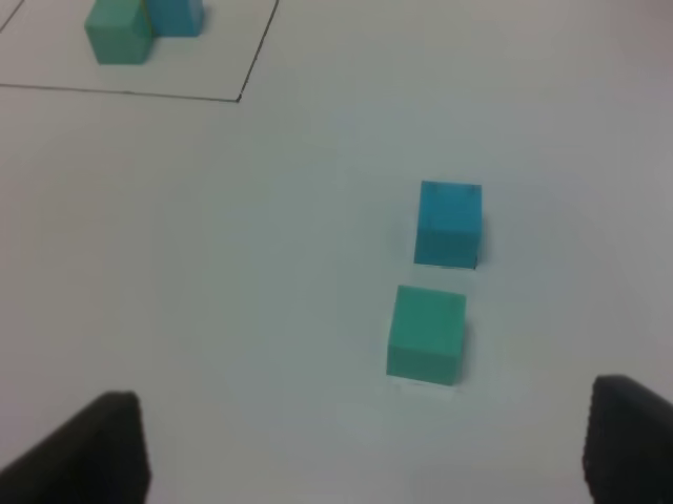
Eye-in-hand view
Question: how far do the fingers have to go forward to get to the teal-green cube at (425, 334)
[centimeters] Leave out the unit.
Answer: 21.2

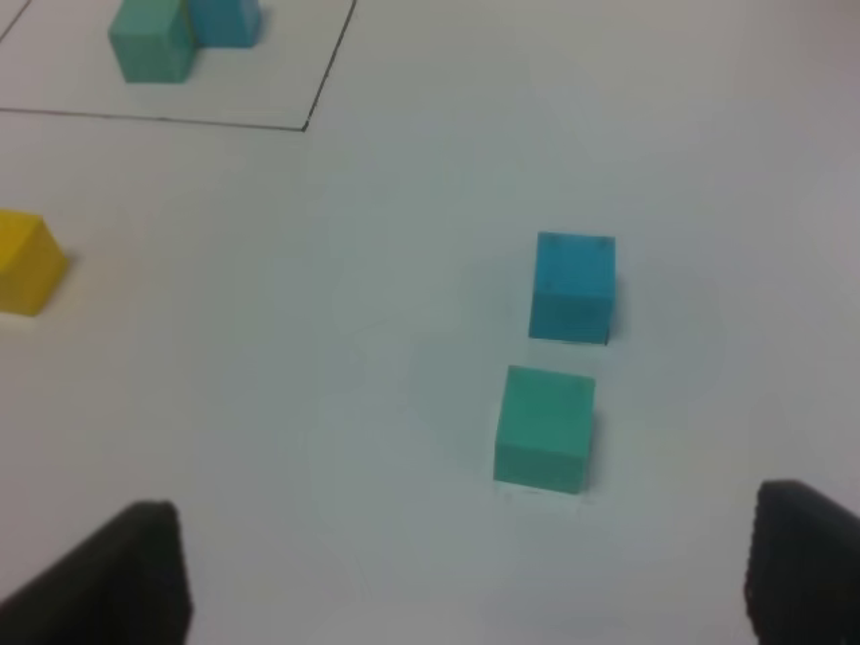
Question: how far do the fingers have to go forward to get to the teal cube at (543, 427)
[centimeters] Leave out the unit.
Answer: 21.2

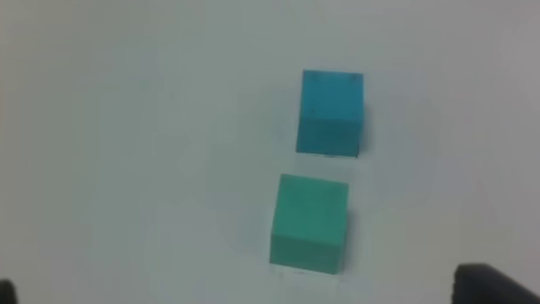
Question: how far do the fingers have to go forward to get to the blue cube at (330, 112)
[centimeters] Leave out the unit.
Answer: 27.6

